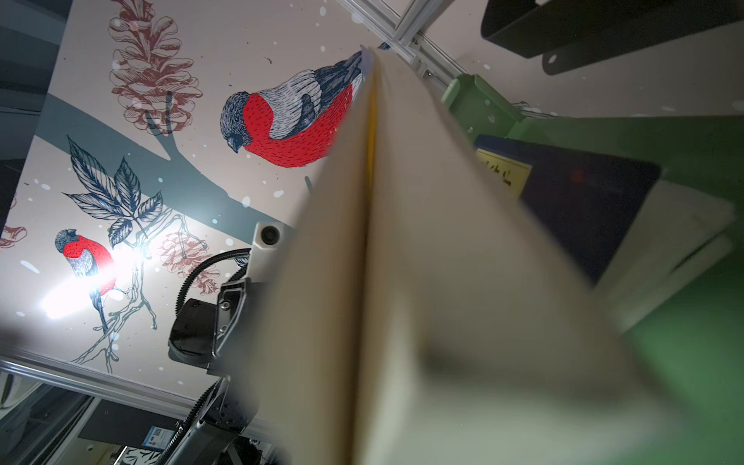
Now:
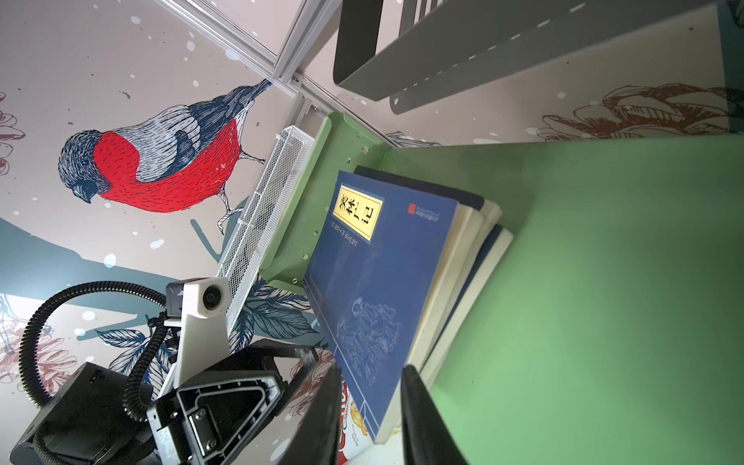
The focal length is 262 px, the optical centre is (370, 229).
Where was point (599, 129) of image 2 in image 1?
out of view
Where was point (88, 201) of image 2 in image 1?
[236, 151]
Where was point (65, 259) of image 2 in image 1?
[218, 195]
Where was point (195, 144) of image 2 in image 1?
[316, 108]
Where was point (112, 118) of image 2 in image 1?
[257, 82]
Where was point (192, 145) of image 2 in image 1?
[313, 108]
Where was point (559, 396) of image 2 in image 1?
out of view
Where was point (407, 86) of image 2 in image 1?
[585, 34]
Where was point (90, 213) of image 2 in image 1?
[236, 161]
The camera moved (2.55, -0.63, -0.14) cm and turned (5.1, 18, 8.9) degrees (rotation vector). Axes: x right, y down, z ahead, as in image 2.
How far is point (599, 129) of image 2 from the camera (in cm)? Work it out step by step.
Match in image 1: out of view, so can't triangulate
Depth by eye ~ 35.8 cm
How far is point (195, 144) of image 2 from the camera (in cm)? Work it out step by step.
Match in image 1: (316, 108)
Lens distortion: small, but non-square pixels can throw off triangulation
Depth by eye ~ 52.6 cm
